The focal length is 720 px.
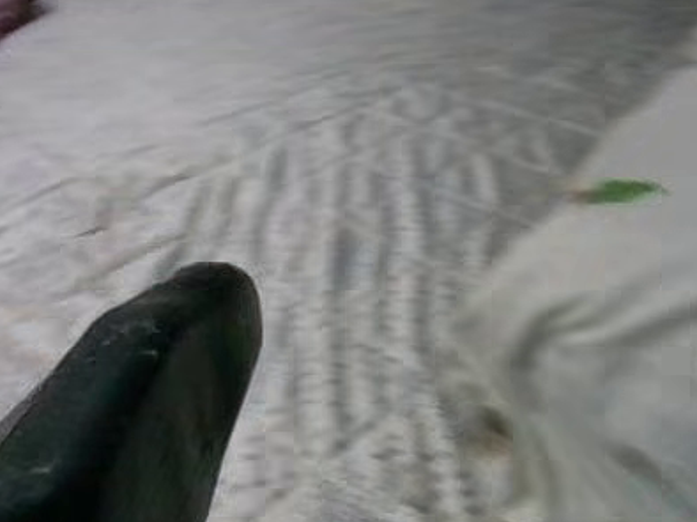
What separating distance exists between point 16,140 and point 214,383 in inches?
33.95

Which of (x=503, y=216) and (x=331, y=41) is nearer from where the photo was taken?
(x=503, y=216)

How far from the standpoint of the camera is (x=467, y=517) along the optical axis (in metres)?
0.370

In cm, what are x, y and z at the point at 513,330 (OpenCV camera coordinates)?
(8.6, 3.6, 36.5)

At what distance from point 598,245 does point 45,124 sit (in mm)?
732

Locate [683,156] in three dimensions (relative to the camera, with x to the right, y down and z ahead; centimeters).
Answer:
(18.5, -5.8, 37.9)

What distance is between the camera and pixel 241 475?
1.364ft

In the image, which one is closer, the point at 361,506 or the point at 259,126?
the point at 361,506

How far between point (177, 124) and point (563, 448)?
2.054ft

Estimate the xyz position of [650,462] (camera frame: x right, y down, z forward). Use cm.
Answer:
(13.8, 9.3, 31.6)

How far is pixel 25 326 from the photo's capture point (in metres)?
0.561

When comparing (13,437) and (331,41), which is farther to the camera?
(331,41)

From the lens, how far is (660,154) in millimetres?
390

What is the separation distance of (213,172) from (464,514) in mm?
465

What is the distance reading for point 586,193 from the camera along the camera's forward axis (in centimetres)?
39.0

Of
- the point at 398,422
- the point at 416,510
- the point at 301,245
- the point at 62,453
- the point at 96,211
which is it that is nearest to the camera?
the point at 62,453

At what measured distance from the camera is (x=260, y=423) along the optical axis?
1.458 ft

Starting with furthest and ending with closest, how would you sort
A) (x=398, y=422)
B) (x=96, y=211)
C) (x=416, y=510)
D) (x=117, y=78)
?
(x=117, y=78)
(x=96, y=211)
(x=398, y=422)
(x=416, y=510)

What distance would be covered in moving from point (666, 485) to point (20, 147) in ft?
2.501

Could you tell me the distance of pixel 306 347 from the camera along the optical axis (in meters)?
0.495

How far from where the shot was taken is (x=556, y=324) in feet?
1.151

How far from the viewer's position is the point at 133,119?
873 mm

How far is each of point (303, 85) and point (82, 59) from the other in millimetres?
370
